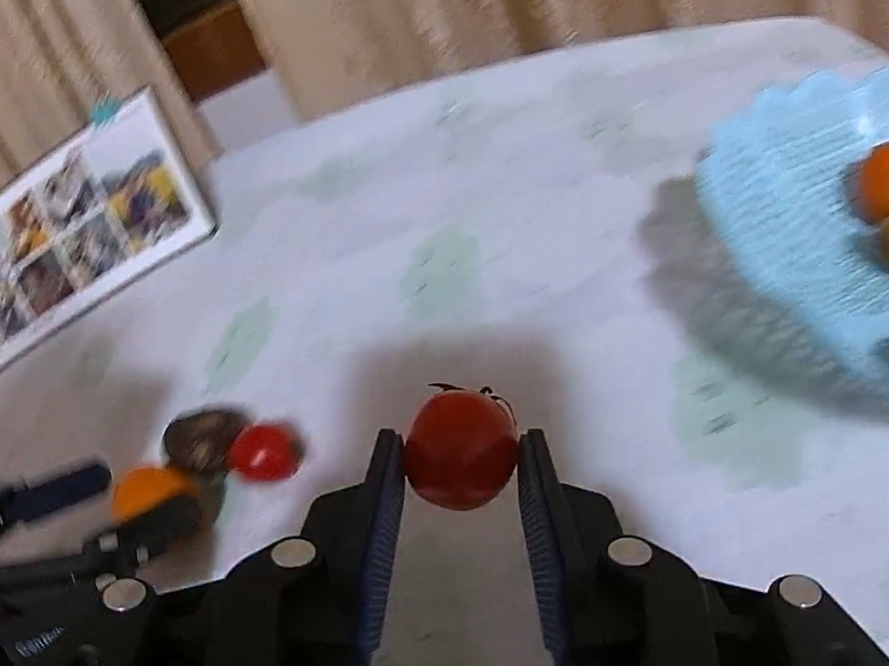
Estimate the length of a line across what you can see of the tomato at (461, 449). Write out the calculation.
Actual size ≈ 2.7 cm
Endpoints: (454, 510), (469, 389)
Apparent size = sqrt((469 - 454)^2 + (510 - 389)^2) = 122 px
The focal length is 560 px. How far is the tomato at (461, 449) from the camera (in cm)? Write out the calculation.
Depth = focal length * actual size / apparent size = 560 * 2.7 / 122 = 12.4 cm
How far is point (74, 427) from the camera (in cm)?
29.9
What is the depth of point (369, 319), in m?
0.280
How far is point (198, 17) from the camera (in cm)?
69.5
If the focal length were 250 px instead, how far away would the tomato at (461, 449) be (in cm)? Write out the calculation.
Depth = focal length * actual size / apparent size = 250 * 2.7 / 122 = 5.5 cm
